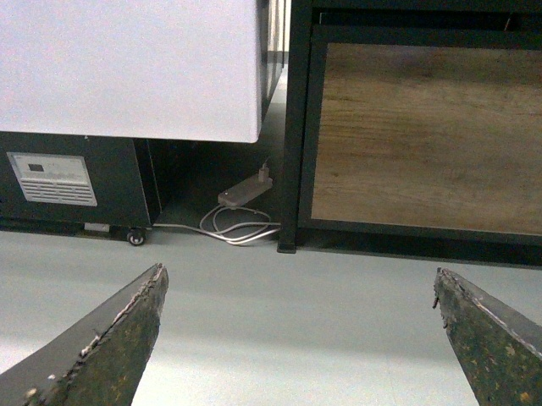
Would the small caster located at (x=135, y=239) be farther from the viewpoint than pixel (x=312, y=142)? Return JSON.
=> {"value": true}
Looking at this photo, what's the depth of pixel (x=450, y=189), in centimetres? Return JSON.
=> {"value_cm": 79.7}
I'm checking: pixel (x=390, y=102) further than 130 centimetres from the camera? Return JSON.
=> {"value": false}
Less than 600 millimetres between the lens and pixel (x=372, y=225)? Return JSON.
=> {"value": false}
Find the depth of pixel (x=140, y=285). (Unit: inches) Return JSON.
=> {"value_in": 3.3}
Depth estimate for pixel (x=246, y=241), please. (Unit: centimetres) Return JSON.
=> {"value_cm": 97.2}
